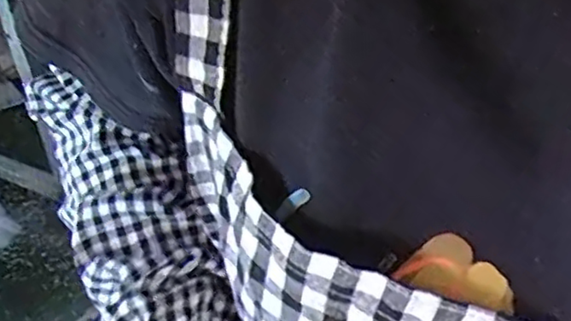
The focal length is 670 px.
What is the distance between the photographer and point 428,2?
0.619 ft

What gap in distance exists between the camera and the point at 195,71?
0.810 ft

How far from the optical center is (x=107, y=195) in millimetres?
367

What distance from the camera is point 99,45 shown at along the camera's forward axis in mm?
369

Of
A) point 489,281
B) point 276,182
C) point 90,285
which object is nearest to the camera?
point 489,281

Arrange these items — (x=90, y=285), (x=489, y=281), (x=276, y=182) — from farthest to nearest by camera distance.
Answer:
(x=90, y=285) → (x=276, y=182) → (x=489, y=281)

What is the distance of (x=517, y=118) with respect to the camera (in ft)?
0.63

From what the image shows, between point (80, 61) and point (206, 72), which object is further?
point (80, 61)

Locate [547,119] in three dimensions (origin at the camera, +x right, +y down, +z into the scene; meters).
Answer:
(0.070, -0.011, 0.189)

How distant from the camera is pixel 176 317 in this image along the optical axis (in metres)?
0.35

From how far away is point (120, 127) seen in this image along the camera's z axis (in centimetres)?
39.0

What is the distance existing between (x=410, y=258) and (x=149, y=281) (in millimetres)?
178

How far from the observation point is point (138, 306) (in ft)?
1.12

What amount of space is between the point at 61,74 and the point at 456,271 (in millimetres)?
267

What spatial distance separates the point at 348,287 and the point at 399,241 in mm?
22

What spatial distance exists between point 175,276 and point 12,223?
1.12m

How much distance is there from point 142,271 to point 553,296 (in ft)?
0.71

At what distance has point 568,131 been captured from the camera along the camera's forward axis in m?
0.19

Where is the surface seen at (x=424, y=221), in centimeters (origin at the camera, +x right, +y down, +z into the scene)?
(4.2, 1.9, 21.2)

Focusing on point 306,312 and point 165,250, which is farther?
point 165,250

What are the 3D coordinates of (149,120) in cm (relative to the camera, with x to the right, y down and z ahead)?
(-7.8, -2.3, 37.5)

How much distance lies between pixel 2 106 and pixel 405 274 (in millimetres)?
1444
